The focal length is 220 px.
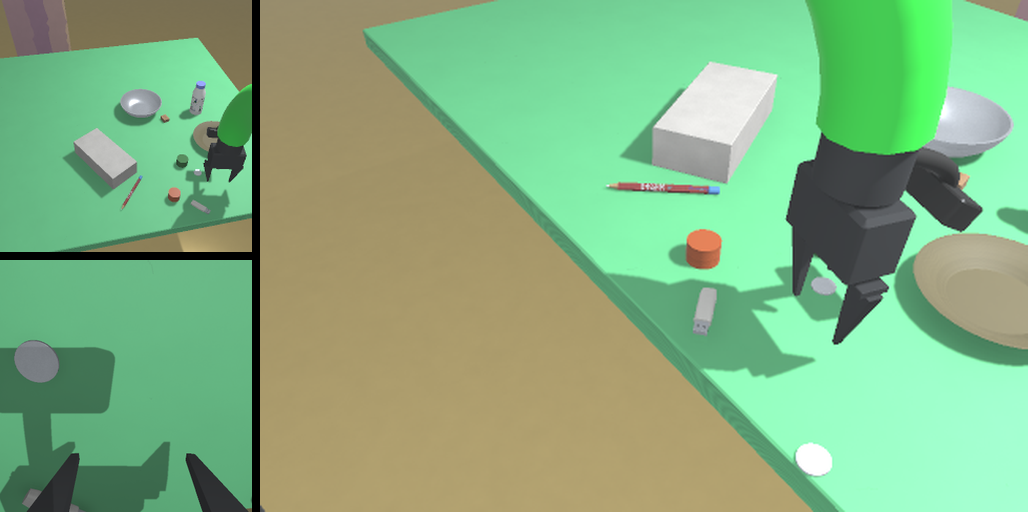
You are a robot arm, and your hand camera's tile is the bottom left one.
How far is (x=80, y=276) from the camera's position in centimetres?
9.6

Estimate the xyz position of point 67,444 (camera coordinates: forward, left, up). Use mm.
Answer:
(139, 38, -38)

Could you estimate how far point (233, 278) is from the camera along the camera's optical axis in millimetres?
98

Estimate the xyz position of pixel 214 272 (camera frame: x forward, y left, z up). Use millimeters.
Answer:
(97, -36, 47)

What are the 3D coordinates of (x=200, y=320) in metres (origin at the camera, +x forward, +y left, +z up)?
(0.106, -0.034, 0.030)

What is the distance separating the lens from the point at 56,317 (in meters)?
0.103

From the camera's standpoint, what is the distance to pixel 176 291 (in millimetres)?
100

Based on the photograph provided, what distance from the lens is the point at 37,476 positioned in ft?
0.497

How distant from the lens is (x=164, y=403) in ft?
0.414

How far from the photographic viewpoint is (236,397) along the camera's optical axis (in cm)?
12.6

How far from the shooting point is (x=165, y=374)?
0.118 meters

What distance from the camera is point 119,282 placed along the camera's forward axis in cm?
9.7
